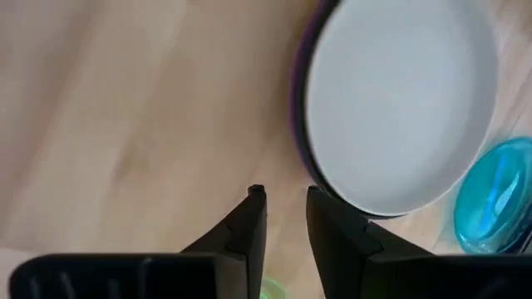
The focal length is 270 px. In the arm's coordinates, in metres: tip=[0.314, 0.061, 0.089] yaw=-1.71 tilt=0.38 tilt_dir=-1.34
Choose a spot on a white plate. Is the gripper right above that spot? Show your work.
White plate: pixel (401, 88)
Spot straight below the gripper: (232, 148)
Error right in the image ~ 0.152 m
Error up in the image ~ 0.045 m
Image right, in the arm's axes = (cos(yaw), sin(yaw)) = (cos(-1.71), sin(-1.71)) = (-0.139, -0.990)
Image up, in the arm's axes = (-sin(yaw), cos(yaw)) = (0.990, -0.139)
Move = error right * image right + error up * image up = 0.152 * (-0.139, -0.990) + 0.045 * (0.990, -0.139) = (0.023, -0.157) m
Target = tip + move = (0.314, 0.061) + (0.023, -0.157) = (0.337, -0.096) m
Distance to move = sqrt(0.023**2 + (-0.157)**2) = 0.159 m
Lined up (within 0.02 m)? 0.159 >= 0.02, so no
